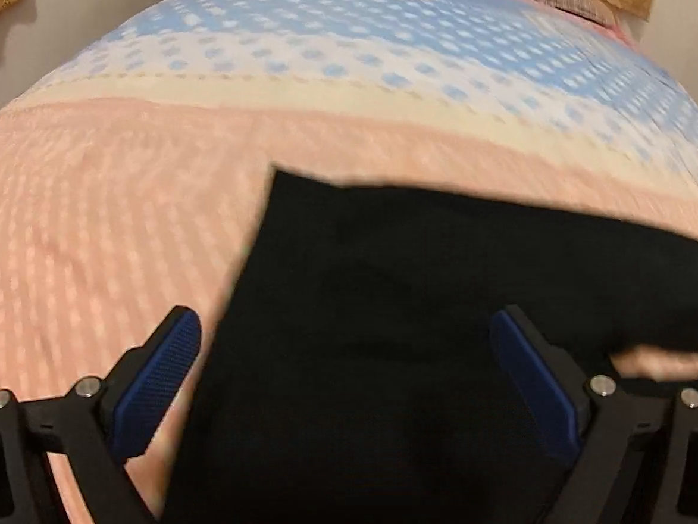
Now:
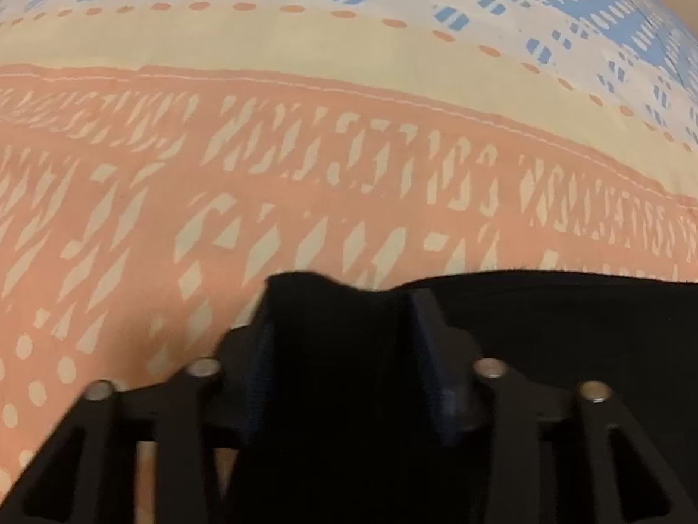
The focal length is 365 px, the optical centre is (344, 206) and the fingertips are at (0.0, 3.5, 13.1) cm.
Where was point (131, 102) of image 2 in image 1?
[215, 120]
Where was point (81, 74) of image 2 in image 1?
[180, 106]
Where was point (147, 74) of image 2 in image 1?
[222, 109]
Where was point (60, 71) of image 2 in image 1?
[165, 104]
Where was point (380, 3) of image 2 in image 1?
[352, 76]
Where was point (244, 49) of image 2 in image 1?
[275, 99]
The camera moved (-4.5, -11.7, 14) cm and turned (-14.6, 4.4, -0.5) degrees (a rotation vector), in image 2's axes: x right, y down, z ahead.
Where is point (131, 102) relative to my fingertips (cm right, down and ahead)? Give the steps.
In image 1: (215, 120)
Lens distortion: large, but it mostly cancels out here
With the camera's turn undone = (215, 120) rotated by (14.6, -4.4, 0.5) degrees = (168, 7)
Disparity in y = 7 − 102 = -95 px
Pixels from centre = 7 − 206 = -199 px
Depth = (focal length × move down − pixels from centre × move ahead) / disparity = (365 × (-11.7) − (-199) × 14) / (-95) = (-4270.5 − (-2786)) / (-95) = -1484.5 / (-95) = 15.6 cm
Right of the camera ≈ -10.8 cm
Down from the camera ≈ -5.3 cm
From the fingertips = (right, down, depth) − fingertips = (-10.8, -5.3, 15.6) − (0.0, 3.5, 13.1) = (-10.8, -8.8, 2.5) cm
Between the fingers? no
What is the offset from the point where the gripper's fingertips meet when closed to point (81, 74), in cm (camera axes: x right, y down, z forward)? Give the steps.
In image 1: (180, 106)
Lens distortion: too large to triangulate
Depth ≈ 16.7 cm
Right of the camera ≈ -15.9 cm
Down from the camera ≈ -8.0 cm
From the fingertips = (right, down, depth) − fingertips = (-15.9, -8.0, 16.7) − (0.0, 3.5, 13.1) = (-15.9, -11.5, 3.6) cm
Between the fingers? no
